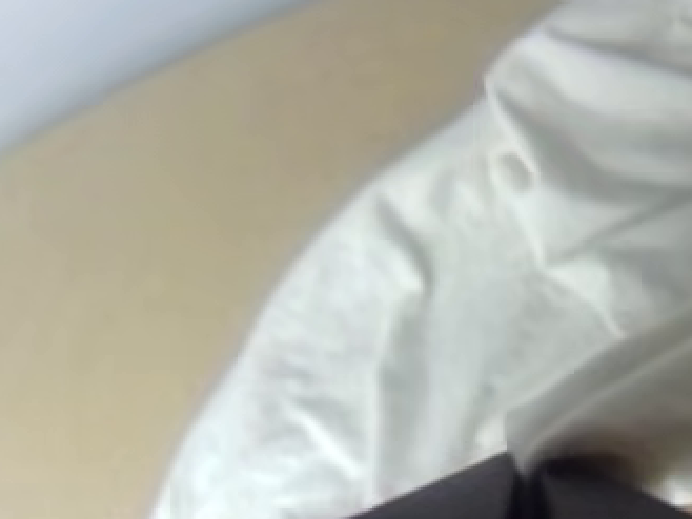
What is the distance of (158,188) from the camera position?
433mm

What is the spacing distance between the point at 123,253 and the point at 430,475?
0.227 m

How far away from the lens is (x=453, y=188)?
333 mm

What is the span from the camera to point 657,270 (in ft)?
0.937

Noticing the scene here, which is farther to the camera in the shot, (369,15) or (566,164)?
(369,15)

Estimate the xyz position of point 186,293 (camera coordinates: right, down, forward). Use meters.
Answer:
(-0.086, 0.017, 0.380)

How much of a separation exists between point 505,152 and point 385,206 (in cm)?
6.1

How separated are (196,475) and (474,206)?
0.583ft

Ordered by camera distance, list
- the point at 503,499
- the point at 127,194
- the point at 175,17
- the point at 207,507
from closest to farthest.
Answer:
the point at 503,499
the point at 207,507
the point at 127,194
the point at 175,17

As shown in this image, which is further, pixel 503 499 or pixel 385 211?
pixel 385 211

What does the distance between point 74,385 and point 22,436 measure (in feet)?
0.142

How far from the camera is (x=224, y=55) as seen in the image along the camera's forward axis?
490 millimetres

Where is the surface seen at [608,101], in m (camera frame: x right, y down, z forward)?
(0.125, -0.078, 0.330)

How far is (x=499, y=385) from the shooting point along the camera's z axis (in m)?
0.292

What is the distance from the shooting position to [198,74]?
48.7 centimetres

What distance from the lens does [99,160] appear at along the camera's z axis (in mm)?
468

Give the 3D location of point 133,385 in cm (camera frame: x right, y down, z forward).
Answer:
(-11.1, 6.2, 35.8)

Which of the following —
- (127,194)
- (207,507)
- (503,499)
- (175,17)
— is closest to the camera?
(503,499)

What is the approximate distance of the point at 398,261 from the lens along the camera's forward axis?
0.327 meters

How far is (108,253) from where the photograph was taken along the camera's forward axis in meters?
0.415

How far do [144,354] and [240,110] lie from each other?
0.548 ft

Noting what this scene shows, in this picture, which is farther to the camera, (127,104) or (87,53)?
(87,53)

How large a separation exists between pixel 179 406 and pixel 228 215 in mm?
112
